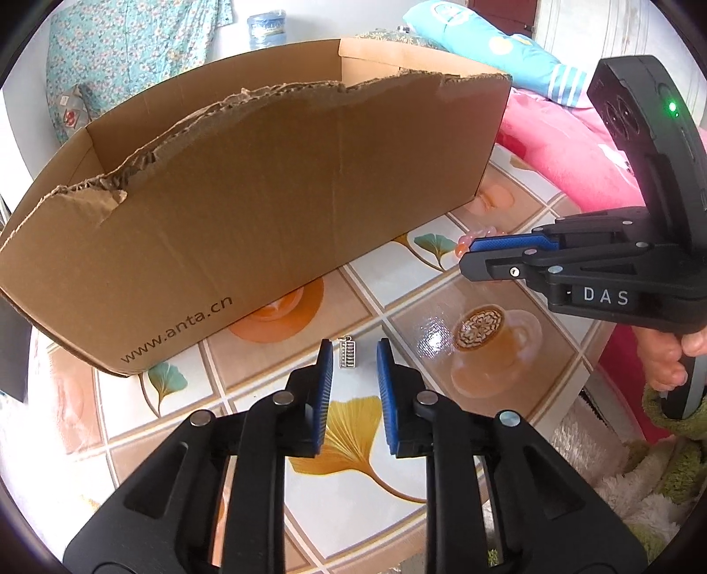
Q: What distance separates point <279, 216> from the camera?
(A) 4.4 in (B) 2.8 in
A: A
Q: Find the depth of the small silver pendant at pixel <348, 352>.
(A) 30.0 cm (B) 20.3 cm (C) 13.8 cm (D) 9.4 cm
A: C
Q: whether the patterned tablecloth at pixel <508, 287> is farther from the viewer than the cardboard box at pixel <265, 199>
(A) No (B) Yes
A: B
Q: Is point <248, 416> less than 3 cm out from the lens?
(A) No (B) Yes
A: A
